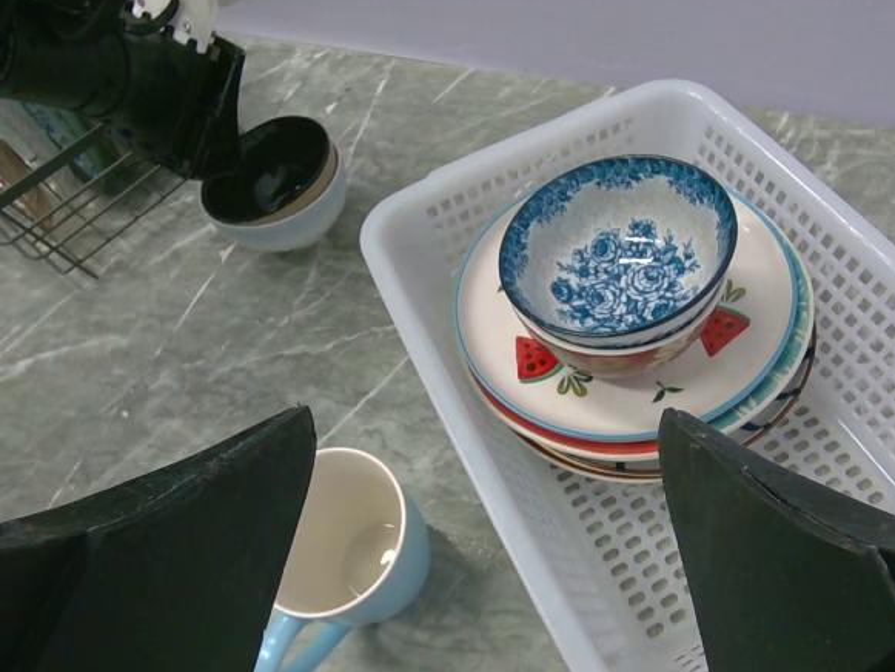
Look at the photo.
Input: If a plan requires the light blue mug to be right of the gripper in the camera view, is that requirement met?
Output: no
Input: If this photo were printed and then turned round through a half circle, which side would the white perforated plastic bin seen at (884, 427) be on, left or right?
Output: left
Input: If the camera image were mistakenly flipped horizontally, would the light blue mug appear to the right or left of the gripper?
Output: right
